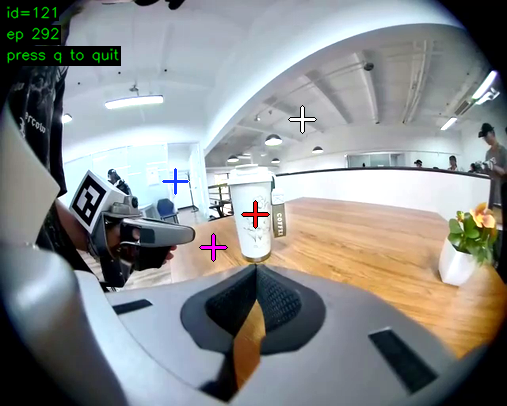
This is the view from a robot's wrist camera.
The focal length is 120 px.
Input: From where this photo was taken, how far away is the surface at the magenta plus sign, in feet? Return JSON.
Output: {"estimate_ft": 1.1}
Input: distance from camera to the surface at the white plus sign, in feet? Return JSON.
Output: {"estimate_ft": 14.1}
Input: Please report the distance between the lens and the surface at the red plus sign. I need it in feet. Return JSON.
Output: {"estimate_ft": 0.7}
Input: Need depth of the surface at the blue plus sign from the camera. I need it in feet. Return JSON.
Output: {"estimate_ft": 14.9}
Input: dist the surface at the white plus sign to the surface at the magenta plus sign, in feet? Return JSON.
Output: {"estimate_ft": 19.3}
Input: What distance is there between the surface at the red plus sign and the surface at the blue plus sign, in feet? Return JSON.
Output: {"estimate_ft": 18.4}
